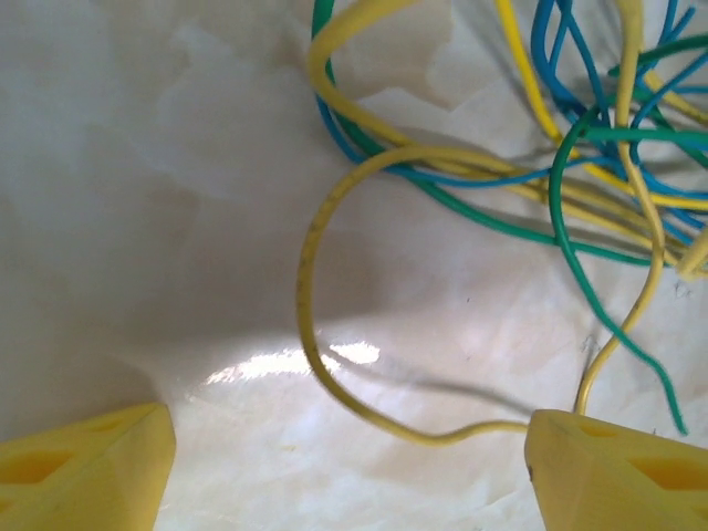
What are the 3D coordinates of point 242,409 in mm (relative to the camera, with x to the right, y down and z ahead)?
(-25, 34, 105)

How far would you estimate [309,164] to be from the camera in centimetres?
9.5

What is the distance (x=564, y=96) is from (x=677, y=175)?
6.7 centimetres

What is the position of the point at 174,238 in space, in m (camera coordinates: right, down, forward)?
(-0.035, -0.006, 0.088)

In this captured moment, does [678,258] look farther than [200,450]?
Yes

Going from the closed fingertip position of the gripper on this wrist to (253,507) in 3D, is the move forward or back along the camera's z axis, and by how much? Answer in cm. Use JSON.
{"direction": "forward", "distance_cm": 2.0}

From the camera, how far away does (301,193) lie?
9.6 cm

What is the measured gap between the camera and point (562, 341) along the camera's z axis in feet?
0.490

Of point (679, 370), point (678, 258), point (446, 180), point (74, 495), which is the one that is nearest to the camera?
point (74, 495)

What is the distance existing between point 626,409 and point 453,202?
13.6cm

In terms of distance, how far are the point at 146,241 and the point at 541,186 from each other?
105mm

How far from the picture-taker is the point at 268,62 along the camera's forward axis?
8.6 centimetres

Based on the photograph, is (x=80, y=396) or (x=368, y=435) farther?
(x=368, y=435)

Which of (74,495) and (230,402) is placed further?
(230,402)

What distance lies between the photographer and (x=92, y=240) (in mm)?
82

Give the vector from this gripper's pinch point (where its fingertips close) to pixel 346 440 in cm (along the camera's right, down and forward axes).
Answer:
(-0.1, 1.3, 2.7)

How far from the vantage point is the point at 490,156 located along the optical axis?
0.114 meters

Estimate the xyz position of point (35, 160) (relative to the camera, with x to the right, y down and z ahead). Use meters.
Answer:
(-0.054, -0.019, 0.075)

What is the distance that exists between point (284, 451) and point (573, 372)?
108 millimetres

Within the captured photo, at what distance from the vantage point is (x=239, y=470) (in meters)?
0.109

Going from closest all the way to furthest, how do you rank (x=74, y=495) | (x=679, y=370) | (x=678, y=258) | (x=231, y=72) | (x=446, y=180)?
(x=74, y=495) → (x=231, y=72) → (x=446, y=180) → (x=678, y=258) → (x=679, y=370)

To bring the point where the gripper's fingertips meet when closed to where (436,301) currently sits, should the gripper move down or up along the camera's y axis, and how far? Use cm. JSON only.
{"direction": "up", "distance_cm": 2.5}

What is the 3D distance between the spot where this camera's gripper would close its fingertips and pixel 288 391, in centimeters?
2.2

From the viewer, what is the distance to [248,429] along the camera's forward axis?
0.350ft

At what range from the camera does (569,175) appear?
0.130 metres

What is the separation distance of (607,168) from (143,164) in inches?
5.16

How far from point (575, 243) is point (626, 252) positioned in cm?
3.0
